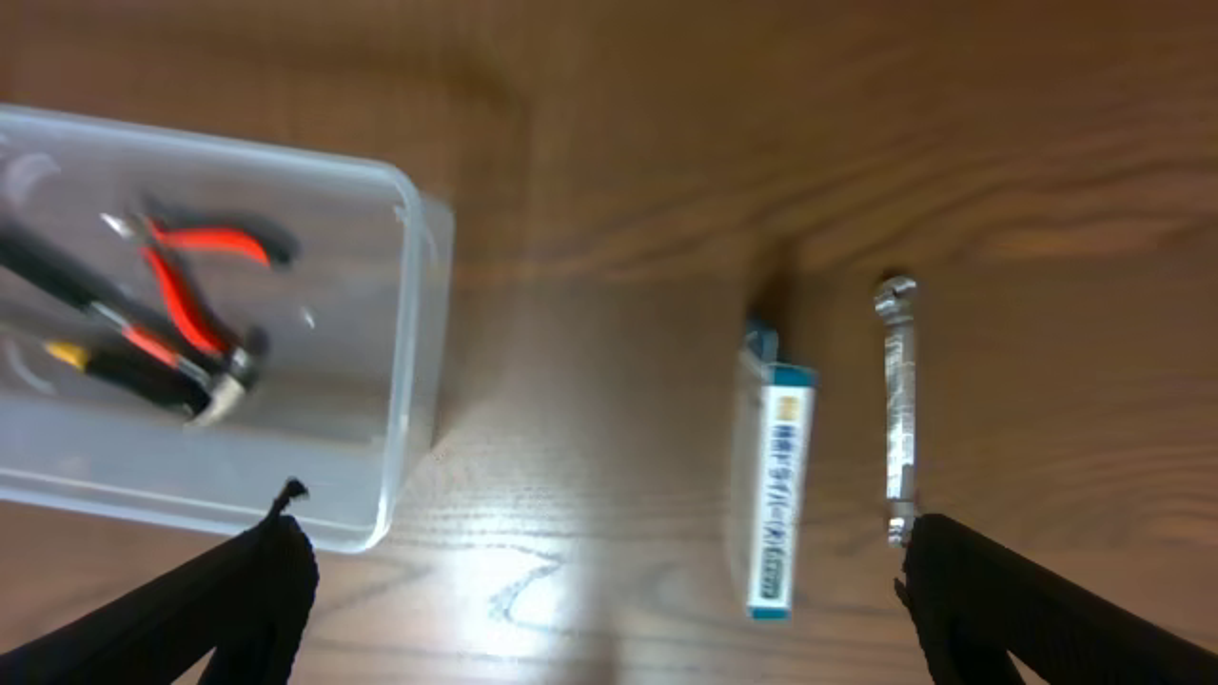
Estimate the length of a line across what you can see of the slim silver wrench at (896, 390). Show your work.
Real size ≈ 16.5 cm
Opposite edges: (895, 276), (899, 545)
Size in the image = √((899 - 895)² + (545 - 276)²) = 269 px
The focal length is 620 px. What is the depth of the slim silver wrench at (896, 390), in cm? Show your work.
Distance from the camera = focal length × real size / size in the image = 620 × 16.5 / 269 = 38.0 cm
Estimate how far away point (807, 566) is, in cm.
38.7
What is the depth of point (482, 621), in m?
0.41
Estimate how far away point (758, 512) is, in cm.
30.5
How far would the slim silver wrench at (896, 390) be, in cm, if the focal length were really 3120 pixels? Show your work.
Distance from the camera = focal length × real size / size in the image = 3120 × 16.5 / 269 = 191.4 cm
